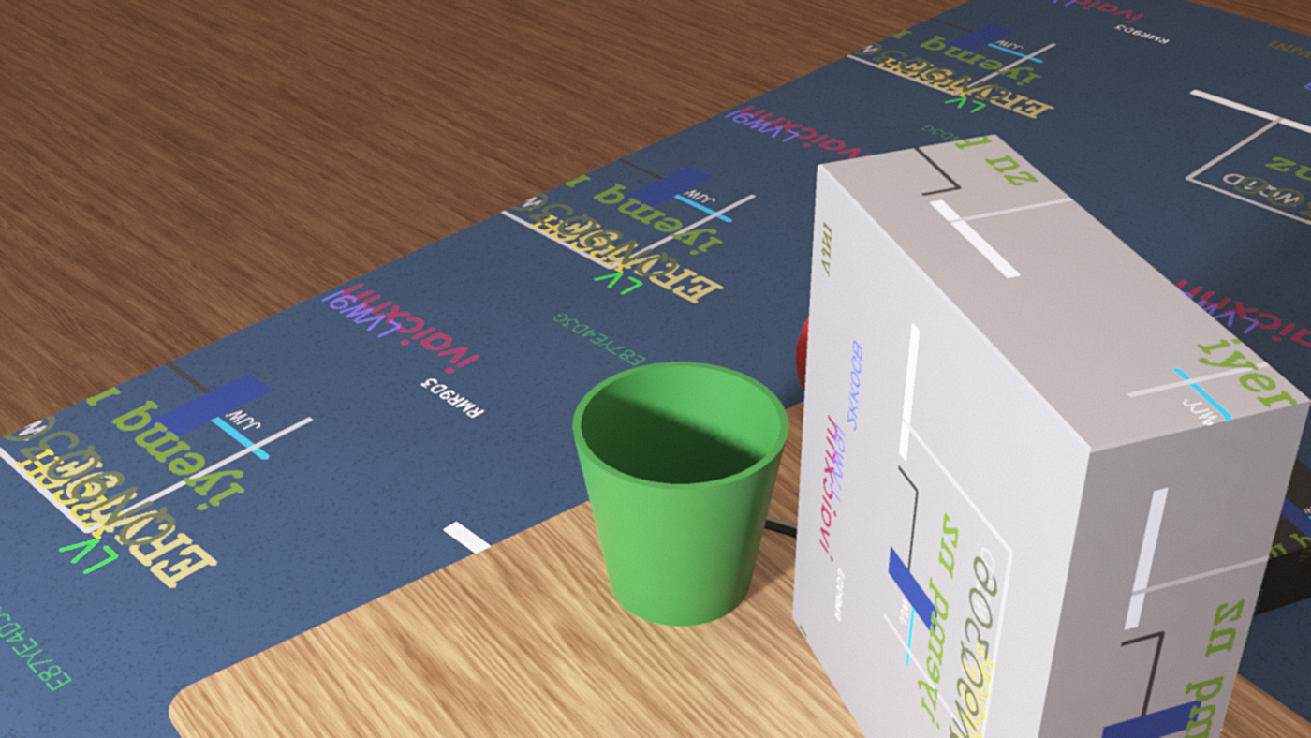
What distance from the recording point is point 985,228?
47.5 cm

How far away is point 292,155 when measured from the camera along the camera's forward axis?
2.444m

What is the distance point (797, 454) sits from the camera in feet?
2.312

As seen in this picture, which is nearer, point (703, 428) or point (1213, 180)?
point (703, 428)

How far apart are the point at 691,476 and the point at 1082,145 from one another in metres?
0.423

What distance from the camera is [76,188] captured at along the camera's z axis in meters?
2.362

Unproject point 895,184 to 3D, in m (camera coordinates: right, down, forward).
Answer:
(0.074, -0.057, 0.497)

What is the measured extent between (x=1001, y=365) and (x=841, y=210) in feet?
0.323

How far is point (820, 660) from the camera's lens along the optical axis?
59.7cm

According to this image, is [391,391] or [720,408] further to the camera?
[391,391]

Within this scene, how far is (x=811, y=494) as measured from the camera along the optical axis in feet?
1.879

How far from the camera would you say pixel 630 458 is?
63.6cm

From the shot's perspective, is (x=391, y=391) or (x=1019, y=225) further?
(x=391, y=391)

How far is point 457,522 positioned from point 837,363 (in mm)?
211

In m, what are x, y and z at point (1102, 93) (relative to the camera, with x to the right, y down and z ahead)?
(0.280, -0.173, 1.011)

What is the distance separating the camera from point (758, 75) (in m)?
2.677

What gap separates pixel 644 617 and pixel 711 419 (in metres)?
0.081
